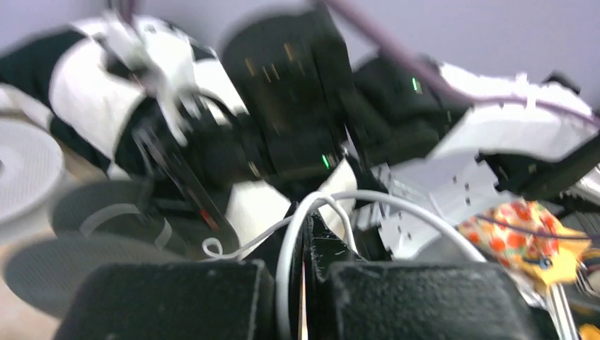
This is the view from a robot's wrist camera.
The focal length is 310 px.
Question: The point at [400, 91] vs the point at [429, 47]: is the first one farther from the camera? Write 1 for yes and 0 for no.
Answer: 0

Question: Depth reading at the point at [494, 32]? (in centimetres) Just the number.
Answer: 54.7

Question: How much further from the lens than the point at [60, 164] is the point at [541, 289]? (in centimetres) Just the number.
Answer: 23.1

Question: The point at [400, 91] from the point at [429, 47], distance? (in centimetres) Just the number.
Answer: 46.5

